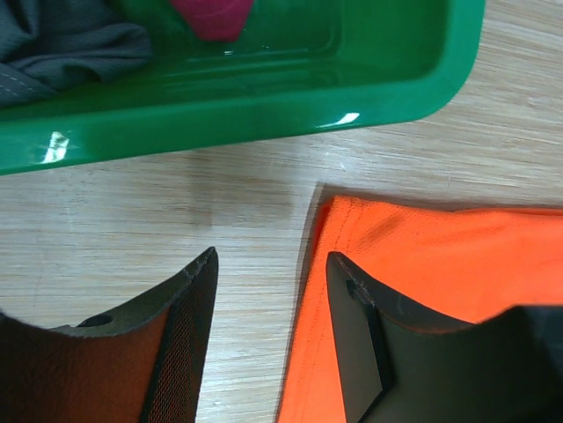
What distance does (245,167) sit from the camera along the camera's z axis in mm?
157

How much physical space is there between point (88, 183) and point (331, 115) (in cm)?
10.8

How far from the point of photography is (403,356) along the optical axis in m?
0.062

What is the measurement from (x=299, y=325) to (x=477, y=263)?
0.117 metres

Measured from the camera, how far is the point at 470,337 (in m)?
0.044

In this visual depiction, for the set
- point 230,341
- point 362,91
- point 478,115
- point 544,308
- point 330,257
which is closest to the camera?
point 544,308

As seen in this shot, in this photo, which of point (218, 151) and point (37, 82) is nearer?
point (37, 82)

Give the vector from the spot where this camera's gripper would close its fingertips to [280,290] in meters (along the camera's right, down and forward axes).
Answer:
(0.002, 0.024, 0.040)

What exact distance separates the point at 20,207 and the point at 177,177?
0.210 ft

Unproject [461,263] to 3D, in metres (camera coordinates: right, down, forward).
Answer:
(0.109, 0.030, 0.209)

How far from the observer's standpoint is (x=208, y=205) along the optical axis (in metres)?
0.160

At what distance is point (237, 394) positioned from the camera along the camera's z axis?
0.214 metres

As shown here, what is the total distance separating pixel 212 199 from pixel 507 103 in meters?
0.157

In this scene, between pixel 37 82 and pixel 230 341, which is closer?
pixel 37 82

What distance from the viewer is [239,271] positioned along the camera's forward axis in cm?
17.8

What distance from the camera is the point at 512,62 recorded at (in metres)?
0.167

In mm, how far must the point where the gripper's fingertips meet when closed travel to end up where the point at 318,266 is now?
40

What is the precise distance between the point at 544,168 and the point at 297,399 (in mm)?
207

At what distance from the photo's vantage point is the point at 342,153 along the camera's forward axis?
16.5cm

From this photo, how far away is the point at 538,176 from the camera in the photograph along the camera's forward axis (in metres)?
0.200

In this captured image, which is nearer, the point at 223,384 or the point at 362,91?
the point at 362,91

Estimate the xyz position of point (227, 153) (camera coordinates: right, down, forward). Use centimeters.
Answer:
(-2.4, -2.6, 15.2)

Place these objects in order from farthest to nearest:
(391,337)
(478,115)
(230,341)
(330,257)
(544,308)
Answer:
(230,341)
(478,115)
(330,257)
(391,337)
(544,308)

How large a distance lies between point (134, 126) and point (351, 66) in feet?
0.264

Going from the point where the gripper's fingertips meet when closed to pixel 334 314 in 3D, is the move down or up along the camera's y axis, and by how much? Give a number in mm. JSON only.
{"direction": "down", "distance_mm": 19}

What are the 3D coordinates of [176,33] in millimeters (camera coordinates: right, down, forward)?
(-39, -66, 126)

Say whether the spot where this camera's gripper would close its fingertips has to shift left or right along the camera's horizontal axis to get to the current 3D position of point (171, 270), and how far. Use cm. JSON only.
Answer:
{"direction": "left", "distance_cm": 5.1}
